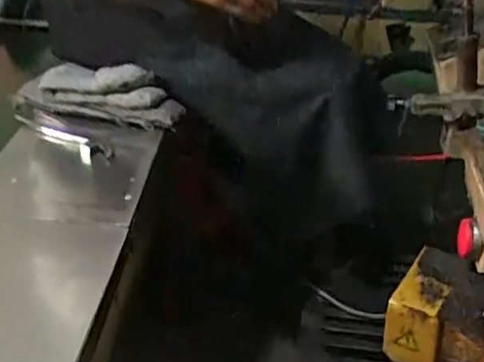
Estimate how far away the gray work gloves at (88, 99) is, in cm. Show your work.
Edges: (15, 93), (185, 111)
True size ~ 27.9 cm
Size in pixels = sqrt((185 - 15)**2 + (111 - 93)**2) = 171 px
Focal length ~ 630 px
Depth = focal length * true size / size in pixels = 630 * 27.9 / 171 = 102.8 cm
